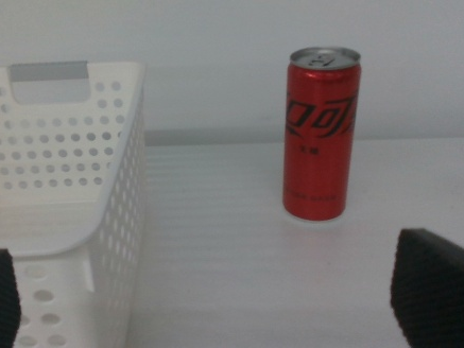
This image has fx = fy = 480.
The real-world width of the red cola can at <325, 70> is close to 5.5 cm.
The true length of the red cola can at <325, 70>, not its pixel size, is 15.2 cm.
